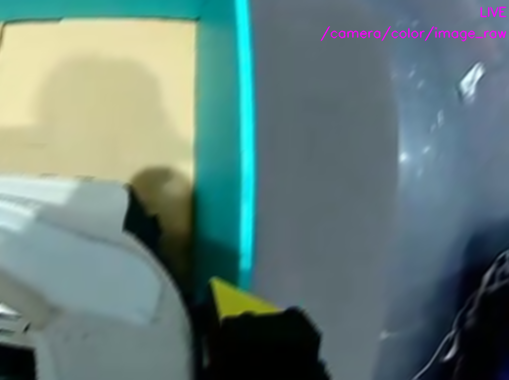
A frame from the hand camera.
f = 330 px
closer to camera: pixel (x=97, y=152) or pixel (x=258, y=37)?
Between pixel (x=97, y=152) and pixel (x=258, y=37), the lens is nearest to pixel (x=97, y=152).
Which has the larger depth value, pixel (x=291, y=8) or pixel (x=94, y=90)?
Comparing pixel (x=94, y=90) and pixel (x=291, y=8), the more distant object is pixel (x=291, y=8).
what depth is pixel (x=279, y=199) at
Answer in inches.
The scene depth at pixel (x=279, y=199) is 14.4 in.
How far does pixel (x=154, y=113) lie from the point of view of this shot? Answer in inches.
In camera coordinates, pixel (x=154, y=113) has a depth of 12.2 in.
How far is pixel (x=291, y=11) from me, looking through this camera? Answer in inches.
Pixel (x=291, y=11) sits 14.5 in from the camera.
